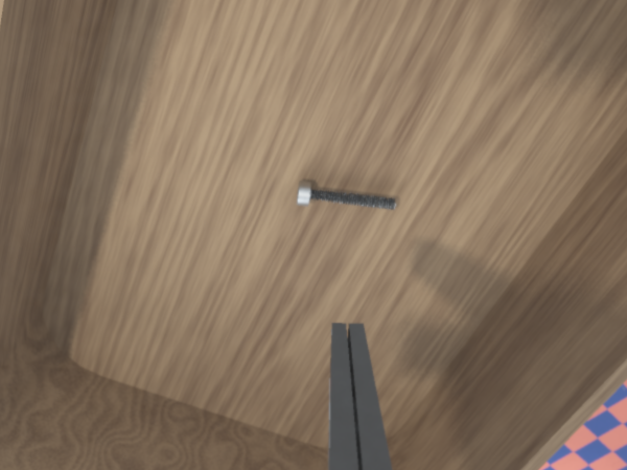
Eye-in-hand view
Operator: Of the bin located at (238, 286) and pixel (309, 25), which lies nearer to the camera?
Robot: pixel (309, 25)
Operator: Report the depth value at pixel (156, 367). (Unit: centimetres)
Robot: 28.9
Operator: Please compare pixel (30, 76) and pixel (496, 13) and say which is nearer to the camera.
Robot: pixel (30, 76)
Operator: From the camera, how far is the bolt located at (342, 197), in centimetres?
Robot: 23.2
Operator: Estimate how far from the lens pixel (325, 345) is. (Unit: centimetres)
Robot: 28.0
Operator: how far is the bolt located at (342, 197) from the bin located at (238, 286) in real life
(Unit: centimetres)
Robot: 7.4
Operator: What's the straight distance from pixel (122, 8) over to pixel (496, 13), in centimetres?
Robot: 14.7
Operator: what is distance of pixel (122, 8) to the camera
(Unit: centimetres)
Robot: 20.5
